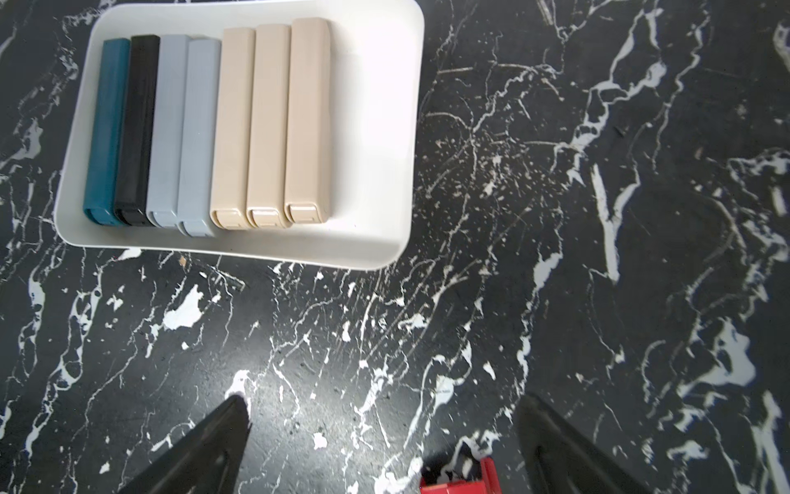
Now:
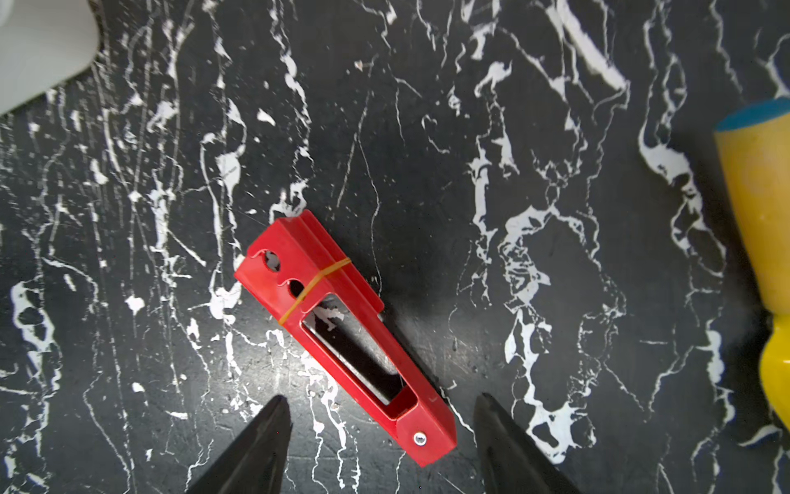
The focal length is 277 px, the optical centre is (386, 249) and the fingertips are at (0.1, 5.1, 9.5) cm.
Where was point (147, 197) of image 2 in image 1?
[371, 370]
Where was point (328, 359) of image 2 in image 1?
out of view
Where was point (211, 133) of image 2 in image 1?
[443, 356]
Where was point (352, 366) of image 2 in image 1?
out of view
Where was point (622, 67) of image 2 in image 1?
out of view
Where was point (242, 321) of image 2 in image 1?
out of view
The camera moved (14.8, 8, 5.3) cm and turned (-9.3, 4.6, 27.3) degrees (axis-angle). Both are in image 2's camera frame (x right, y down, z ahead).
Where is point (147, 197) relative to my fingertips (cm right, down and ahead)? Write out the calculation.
Same point in image 1: (371, 370)
Lens distortion: small
Without the rotation = (371, 370) rotated by (9.3, -4.6, -27.3) degrees = (395, 320)
Shift in x = 395 - 147 = 248 px
Pixels from centre = 395 - 386 = 9 px
Depth = (focal length · move right - pixels from centre · move ahead) / shift = (277 · 14.8 - 9 · 5.3) / 248 = (4099.6 - 47.7) / 248 = 4051.9 / 248 = 16.3 cm
Right of the camera ≈ -14.1 cm
Down from the camera ≈ -2.8 cm
From the fingertips = (right, down, depth) - fingertips = (-14.1, -2.8, 16.3) - (0.1, 5.1, 9.5) = (-14.2, -7.9, 6.8) cm
Would the fingertips close on that exact spot? no
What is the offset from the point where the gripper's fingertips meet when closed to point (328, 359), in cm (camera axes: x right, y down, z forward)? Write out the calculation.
Same point in image 1: out of view, so can't triangulate
Estimated depth ≈ 14.6 cm
Right of the camera ≈ -3.0 cm
Down from the camera ≈ 5.4 cm
From the fingertips = (right, down, depth) - fingertips = (-3.0, 5.4, 14.6) - (0.1, 5.1, 9.5) = (-3.1, 0.3, 5.1) cm
Would the fingertips close on that exact spot? no
